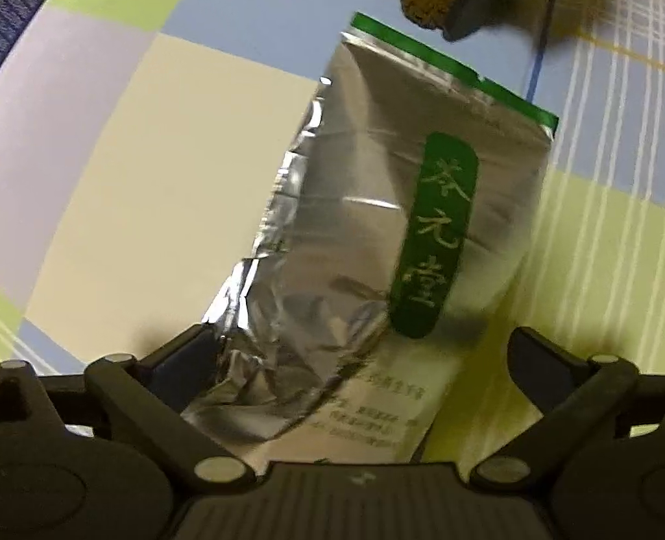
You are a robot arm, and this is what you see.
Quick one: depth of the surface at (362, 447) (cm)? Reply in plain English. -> The estimated depth of the surface at (362, 447) from the camera is 12.8 cm.
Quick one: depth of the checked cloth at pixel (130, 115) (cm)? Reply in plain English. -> The estimated depth of the checked cloth at pixel (130, 115) from the camera is 19.2 cm.
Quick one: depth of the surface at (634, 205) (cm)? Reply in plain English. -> The estimated depth of the surface at (634, 205) from the camera is 15.7 cm.
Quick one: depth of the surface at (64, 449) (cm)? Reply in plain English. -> The estimated depth of the surface at (64, 449) from the camera is 6.2 cm.
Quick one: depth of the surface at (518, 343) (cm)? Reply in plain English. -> The estimated depth of the surface at (518, 343) from the camera is 12.6 cm.
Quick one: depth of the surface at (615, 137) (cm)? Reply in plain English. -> The estimated depth of the surface at (615, 137) from the camera is 16.3 cm.
